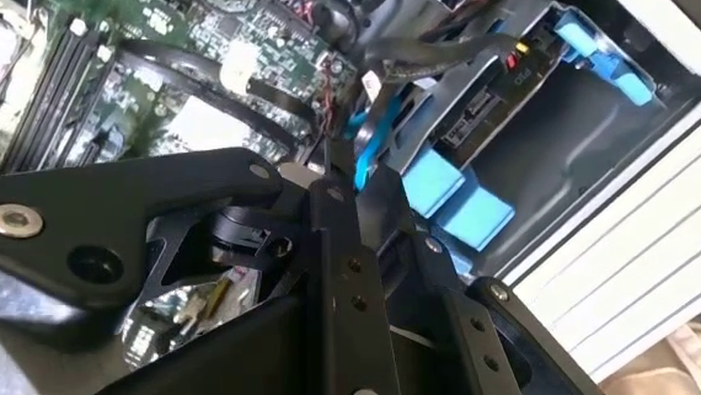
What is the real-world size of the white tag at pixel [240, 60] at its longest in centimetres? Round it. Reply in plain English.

About 2 centimetres.

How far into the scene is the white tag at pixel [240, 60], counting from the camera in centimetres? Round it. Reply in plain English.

I'd estimate 21 centimetres.

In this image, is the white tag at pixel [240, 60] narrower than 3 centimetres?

yes

